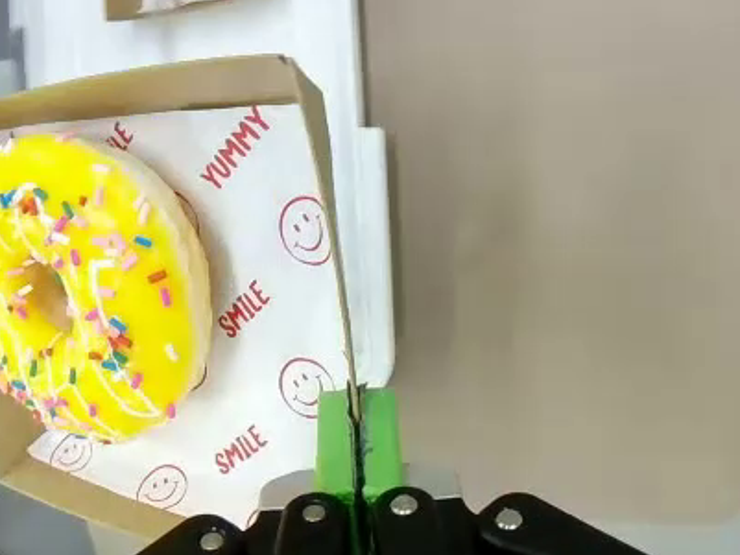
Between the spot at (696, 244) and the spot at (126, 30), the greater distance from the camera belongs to the spot at (126, 30).
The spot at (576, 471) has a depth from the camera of 415 mm.
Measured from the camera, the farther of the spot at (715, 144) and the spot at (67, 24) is the spot at (67, 24).
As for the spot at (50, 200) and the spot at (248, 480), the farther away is the spot at (248, 480).
